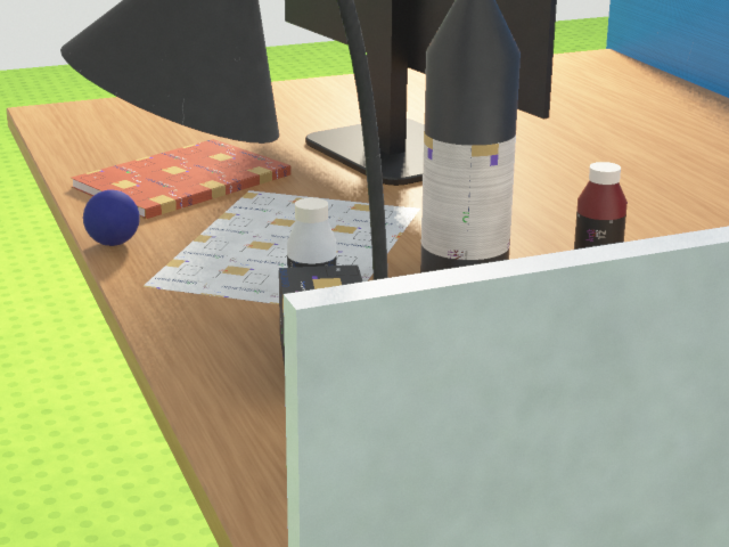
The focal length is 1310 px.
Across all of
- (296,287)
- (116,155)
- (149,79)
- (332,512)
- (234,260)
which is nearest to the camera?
(332,512)

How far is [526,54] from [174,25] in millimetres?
720

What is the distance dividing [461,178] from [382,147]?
0.447 m

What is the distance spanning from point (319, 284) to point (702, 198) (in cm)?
60.6

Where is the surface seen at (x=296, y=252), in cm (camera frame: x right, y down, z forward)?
(-6.1, -1.9, 117.4)

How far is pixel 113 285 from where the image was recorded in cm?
130.4

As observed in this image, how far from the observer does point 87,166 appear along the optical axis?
1.642m

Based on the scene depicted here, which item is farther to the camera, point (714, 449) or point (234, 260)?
point (234, 260)

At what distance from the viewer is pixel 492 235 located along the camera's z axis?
1263 mm

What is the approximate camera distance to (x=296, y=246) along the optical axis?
117.3cm

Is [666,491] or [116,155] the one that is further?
[116,155]

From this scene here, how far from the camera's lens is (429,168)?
1.254 meters

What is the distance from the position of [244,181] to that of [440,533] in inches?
34.83

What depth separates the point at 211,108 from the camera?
2.552ft

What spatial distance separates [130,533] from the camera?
2471mm

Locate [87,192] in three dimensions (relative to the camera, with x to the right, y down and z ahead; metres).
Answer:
(-0.330, -0.097, 1.552)

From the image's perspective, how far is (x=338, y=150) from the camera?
1675 mm
